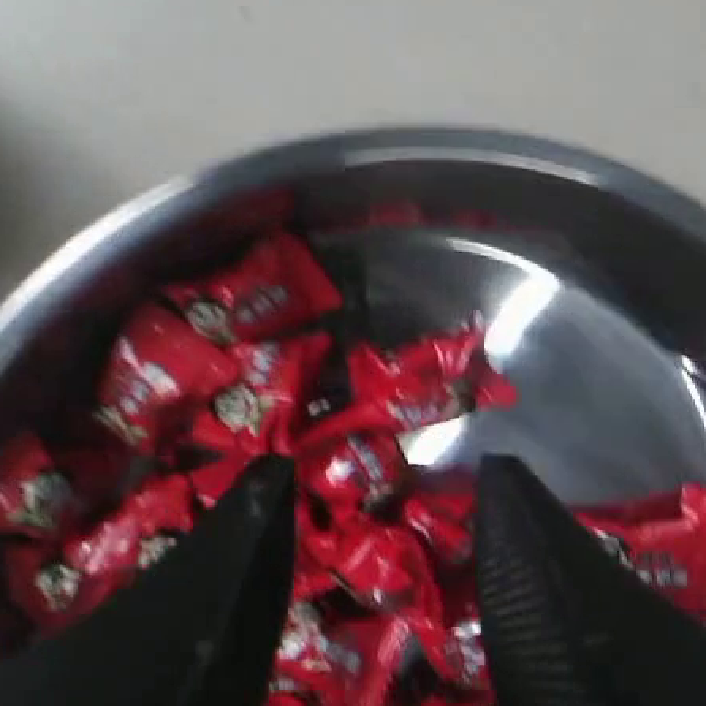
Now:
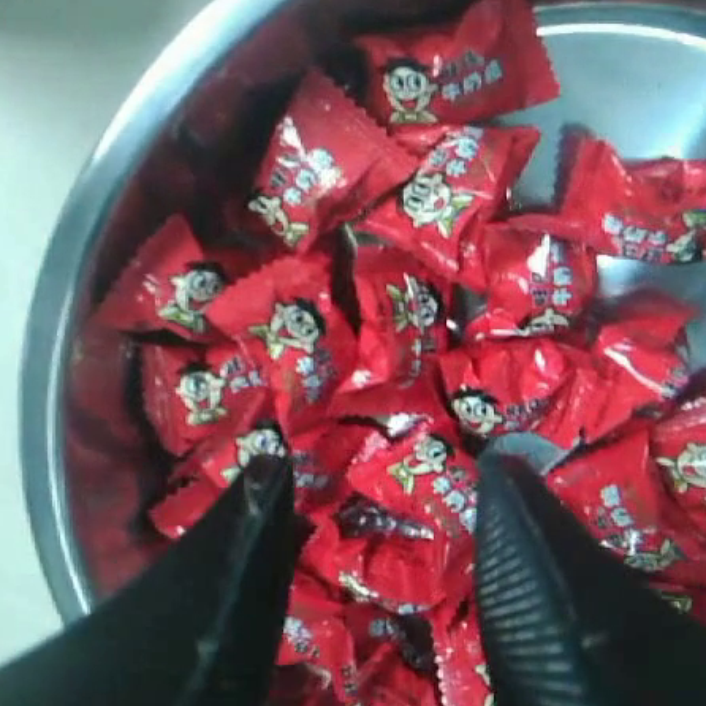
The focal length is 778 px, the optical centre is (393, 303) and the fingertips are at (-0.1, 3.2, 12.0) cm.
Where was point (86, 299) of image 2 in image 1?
out of view
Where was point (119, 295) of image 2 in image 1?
out of view
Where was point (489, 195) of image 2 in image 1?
[289, 398]
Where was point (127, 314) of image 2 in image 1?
out of view
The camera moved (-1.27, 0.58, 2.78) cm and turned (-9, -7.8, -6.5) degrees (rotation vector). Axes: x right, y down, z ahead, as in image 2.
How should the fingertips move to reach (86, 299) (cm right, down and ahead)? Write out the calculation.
Match in image 1: out of view, so can't triangulate
Depth by eye ≈ 15.4 cm
Right of the camera = (x - centre x) · depth / focal length = (86 - 393) · 15.4 / 778 = -6.1 cm
Down from the camera = (y - centre y) · depth / focal length = (299 - 303) · 15.4 / 778 = -0.1 cm
Offset = (right, down, depth) - fingertips = (-6.1, -0.1, 15.4) - (-0.1, 3.2, 12.0) = (-6.0, -3.3, 3.4) cm
Is that point where the fingertips would close? no
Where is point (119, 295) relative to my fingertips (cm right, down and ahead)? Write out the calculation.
Match in image 1: out of view, so can't triangulate
Depth by eye ≈ 15.8 cm
Right of the camera = (x - centre x) · depth / focal length = (119 - 393) · 15.8 / 778 = -5.6 cm
Down from the camera = (y - centre y) · depth / focal length = (295 - 303) · 15.8 / 778 = -0.2 cm
Offset = (right, down, depth) - fingertips = (-5.6, -0.2, 15.8) - (-0.1, 3.2, 12.0) = (-5.5, -3.4, 3.8) cm
Is that point where the fingertips would close? no
